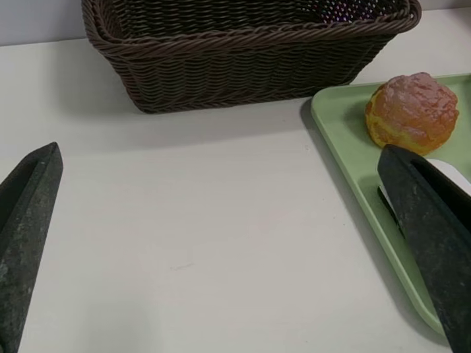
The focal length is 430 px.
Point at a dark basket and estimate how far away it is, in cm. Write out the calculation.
Position in the image: (299, 30)
Opposite edges: (86, 33), (417, 3)
Size in pixels = sqrt((417 - 86)^2 + (33 - 3)^2) = 332 px
Physical size: about 29.0 cm
Distance from the camera = focal length * physical size / size in pixels = 430 * 29.0 / 332 = 37.6 cm
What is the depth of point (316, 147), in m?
0.392
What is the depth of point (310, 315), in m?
0.284
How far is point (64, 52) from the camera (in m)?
0.510
